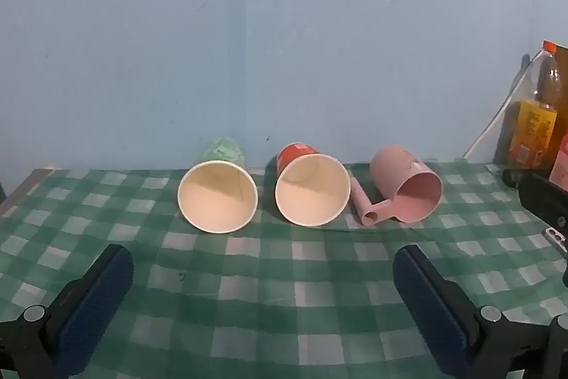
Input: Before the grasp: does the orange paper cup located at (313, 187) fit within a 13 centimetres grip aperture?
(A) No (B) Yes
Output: (B)
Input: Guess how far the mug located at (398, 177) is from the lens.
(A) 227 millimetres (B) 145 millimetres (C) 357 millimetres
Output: (C)
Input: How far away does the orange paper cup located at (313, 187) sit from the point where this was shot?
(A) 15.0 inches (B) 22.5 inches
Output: (A)
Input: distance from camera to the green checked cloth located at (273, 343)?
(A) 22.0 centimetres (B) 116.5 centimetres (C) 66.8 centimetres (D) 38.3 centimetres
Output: (A)
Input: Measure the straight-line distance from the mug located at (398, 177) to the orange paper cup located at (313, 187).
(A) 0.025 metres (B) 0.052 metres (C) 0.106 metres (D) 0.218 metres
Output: (C)
